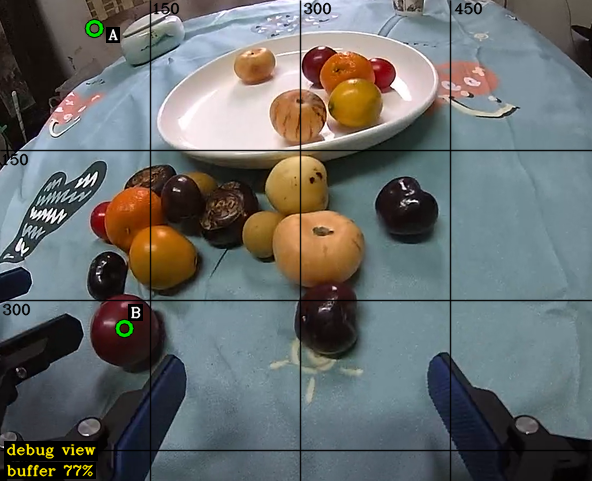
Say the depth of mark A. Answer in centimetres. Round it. Mark A sits about 110 cm away.
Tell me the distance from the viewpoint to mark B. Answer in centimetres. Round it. Maybe 14 cm.
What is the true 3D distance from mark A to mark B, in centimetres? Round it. Just about 169 cm.
